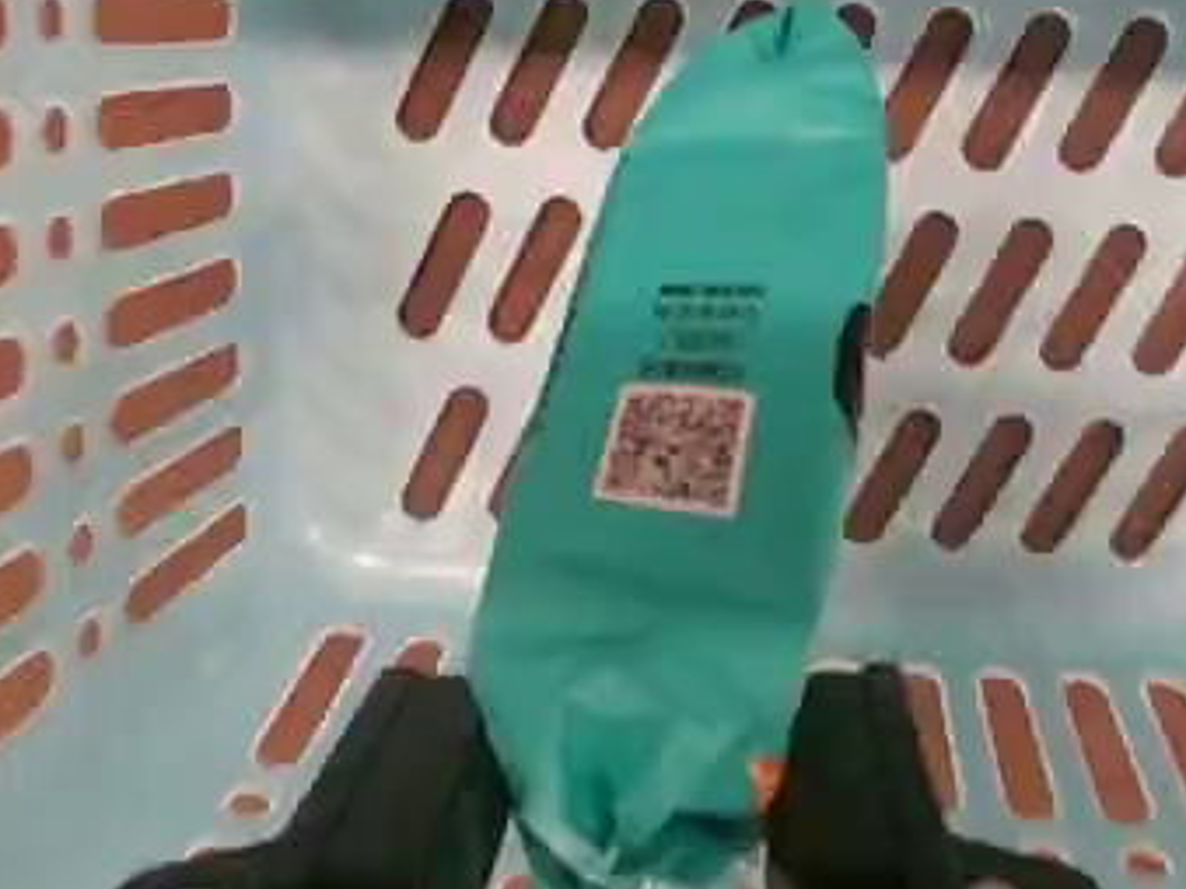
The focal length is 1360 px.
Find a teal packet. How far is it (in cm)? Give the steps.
Location: (666, 547)
Edge pixels: (518, 469), (833, 553)
Size in the image = sqrt((833 - 518)^2 + (553 - 469)^2) = 326 px
True size: about 3.3 cm
Distance from the camera = focal length * true size / size in the image = 1360 * 3.3 / 326 = 13.8 cm
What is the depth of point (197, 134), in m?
0.281
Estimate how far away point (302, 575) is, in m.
0.328
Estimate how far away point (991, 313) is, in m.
0.317
